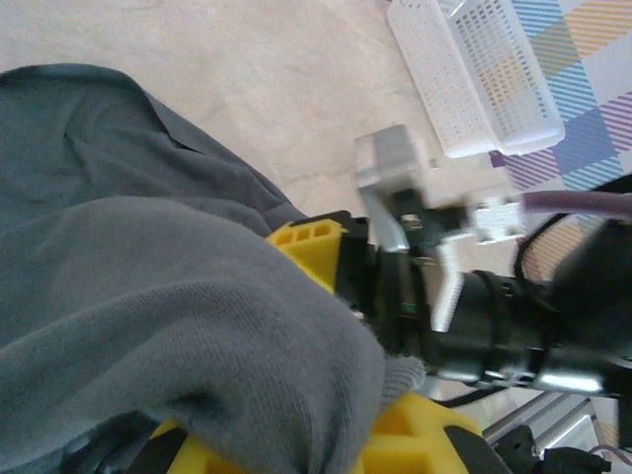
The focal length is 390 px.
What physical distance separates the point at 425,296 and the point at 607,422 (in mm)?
726

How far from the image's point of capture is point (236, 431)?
60mm

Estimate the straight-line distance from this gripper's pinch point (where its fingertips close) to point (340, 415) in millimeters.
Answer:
32

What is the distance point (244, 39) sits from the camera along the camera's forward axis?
47.5cm

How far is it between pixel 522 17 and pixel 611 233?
2.513 ft

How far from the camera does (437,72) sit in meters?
0.59

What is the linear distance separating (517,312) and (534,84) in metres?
0.67

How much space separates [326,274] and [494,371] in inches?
3.89

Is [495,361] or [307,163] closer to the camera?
[495,361]

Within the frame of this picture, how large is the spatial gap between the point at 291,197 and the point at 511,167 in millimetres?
530

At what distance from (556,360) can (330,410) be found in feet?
0.54

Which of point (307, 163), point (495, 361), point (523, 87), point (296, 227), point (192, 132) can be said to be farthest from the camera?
point (523, 87)

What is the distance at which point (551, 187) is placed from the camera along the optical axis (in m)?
0.71

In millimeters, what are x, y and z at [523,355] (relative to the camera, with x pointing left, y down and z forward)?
(-100, 55, 180)

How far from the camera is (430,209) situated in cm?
13.7

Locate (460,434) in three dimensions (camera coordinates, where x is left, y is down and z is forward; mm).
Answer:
(-24, 31, 60)

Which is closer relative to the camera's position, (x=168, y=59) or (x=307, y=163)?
(x=168, y=59)

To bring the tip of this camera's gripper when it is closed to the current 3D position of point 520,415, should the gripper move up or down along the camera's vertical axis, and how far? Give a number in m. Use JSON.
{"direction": "down", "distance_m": 0.227}

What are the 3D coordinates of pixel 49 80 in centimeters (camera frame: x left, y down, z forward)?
(22.7, -13.7, 33.4)

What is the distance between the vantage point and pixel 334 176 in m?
0.49

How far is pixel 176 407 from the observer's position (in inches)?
2.61

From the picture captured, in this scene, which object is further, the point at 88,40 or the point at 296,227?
the point at 88,40

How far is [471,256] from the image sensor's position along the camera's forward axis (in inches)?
23.88

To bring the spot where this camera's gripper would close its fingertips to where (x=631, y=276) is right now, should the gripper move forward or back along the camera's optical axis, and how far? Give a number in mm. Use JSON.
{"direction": "forward", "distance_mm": 42}

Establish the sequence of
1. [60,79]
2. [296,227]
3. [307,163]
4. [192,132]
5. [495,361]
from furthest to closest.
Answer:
1. [307,163]
2. [192,132]
3. [60,79]
4. [296,227]
5. [495,361]

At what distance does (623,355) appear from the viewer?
15.6 centimetres

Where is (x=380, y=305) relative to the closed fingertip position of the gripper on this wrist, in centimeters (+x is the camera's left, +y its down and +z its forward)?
(-3.3, -0.3, 9.2)
